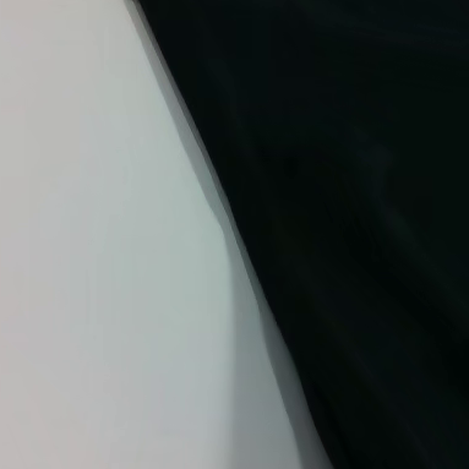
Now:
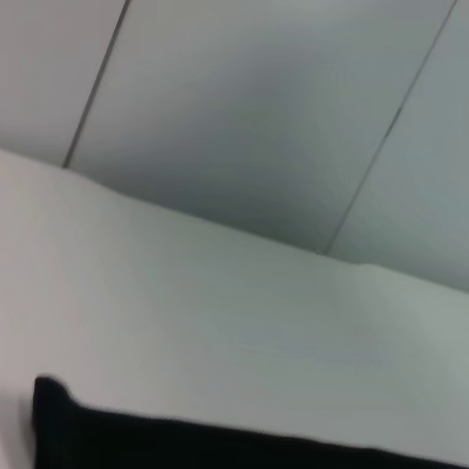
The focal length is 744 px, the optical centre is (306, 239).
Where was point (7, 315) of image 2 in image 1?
out of view
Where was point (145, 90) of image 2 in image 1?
out of view
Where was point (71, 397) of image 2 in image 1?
out of view
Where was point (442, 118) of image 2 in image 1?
out of view
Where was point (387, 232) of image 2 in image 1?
out of view
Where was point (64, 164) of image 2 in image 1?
out of view
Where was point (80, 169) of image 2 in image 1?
out of view
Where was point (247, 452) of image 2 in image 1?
out of view
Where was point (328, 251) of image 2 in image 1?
out of view
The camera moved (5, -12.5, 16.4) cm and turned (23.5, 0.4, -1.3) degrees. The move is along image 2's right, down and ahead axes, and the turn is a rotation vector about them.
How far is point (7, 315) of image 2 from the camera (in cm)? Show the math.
Same point in image 1: out of view, so can't triangulate
Estimated depth ≈ 50.3 cm
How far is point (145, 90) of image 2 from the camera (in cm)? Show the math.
Same point in image 1: out of view, so can't triangulate
Estimated depth ≈ 81.7 cm
